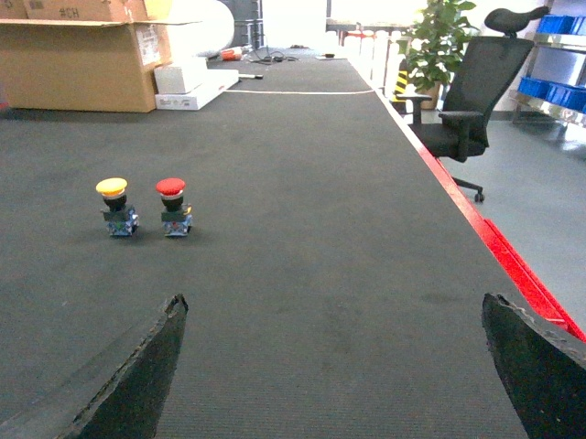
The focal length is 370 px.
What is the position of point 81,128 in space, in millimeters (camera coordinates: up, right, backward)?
(271, -591, -992)

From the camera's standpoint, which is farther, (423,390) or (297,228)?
(297,228)

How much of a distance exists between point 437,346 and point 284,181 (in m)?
0.442

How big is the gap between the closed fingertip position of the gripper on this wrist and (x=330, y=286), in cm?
34.5

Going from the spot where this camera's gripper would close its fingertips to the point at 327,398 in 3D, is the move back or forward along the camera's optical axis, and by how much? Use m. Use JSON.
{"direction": "forward", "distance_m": 0.215}

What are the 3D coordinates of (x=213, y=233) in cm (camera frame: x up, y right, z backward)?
(-0.8, -12.6, -53.9)

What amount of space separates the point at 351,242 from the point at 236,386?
0.885 feet

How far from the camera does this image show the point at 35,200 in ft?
2.060

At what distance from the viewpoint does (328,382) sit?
328 millimetres

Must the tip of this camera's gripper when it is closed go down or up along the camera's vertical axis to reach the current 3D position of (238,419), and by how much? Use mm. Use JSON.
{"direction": "down", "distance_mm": 134}

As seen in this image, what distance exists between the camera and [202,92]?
120.2cm

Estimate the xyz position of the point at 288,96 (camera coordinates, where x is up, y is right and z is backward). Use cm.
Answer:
(48.6, -4.0, -135.4)

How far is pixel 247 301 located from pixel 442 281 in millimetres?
239

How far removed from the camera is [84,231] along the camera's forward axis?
539 mm

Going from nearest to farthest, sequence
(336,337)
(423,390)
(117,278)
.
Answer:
1. (423,390)
2. (336,337)
3. (117,278)

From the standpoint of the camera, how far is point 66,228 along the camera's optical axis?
21.53 inches

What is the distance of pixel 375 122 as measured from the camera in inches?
42.23

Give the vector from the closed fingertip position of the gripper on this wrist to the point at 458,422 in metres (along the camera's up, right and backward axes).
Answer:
(-0.137, 0.121, -0.199)

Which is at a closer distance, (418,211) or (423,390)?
(423,390)

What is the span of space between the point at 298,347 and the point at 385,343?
0.088 m

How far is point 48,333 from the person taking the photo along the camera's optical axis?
0.373m

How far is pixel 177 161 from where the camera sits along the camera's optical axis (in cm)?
80.2

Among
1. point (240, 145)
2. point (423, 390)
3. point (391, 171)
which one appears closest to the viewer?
point (423, 390)

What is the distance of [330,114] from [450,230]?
688 millimetres

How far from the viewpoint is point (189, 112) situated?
3.731ft

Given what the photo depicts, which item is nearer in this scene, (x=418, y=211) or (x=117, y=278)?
(x=117, y=278)

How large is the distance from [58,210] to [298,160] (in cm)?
46.4
